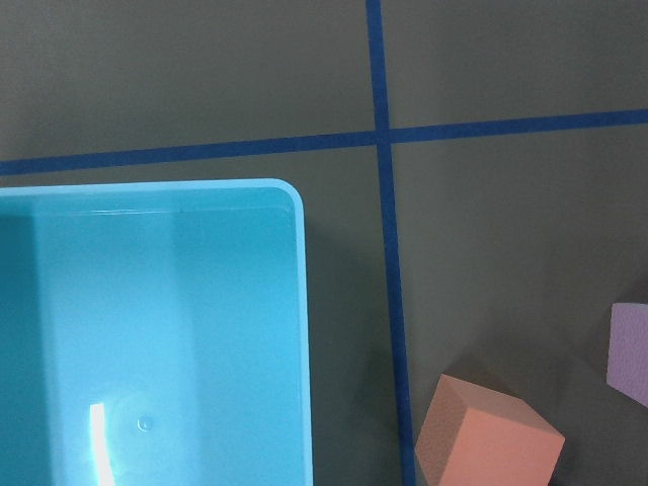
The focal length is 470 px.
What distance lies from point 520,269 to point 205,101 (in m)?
0.252

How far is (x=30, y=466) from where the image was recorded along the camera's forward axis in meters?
0.327

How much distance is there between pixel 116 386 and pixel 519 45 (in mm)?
368

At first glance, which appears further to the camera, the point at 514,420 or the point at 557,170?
the point at 557,170

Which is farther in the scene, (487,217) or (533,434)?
(487,217)

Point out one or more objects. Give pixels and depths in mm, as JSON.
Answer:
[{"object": "orange cube", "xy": [486, 438], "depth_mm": 267}]

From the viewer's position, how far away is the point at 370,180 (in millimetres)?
331

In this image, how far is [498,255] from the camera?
33.4cm

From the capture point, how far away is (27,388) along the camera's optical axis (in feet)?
1.072

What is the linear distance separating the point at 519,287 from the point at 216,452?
0.805ft

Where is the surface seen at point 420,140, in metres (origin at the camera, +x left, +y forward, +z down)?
(-0.068, 0.329, -0.073)

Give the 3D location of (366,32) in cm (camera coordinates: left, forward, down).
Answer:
(-2.9, 32.4, -14.6)

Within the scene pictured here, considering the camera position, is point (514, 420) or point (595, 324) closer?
point (514, 420)

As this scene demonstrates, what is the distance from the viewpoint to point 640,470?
1.127 ft

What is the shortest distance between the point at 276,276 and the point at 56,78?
206 mm

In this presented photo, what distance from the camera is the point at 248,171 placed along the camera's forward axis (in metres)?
0.330

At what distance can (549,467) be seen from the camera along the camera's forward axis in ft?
0.874

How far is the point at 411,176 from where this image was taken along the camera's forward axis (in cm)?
33.1
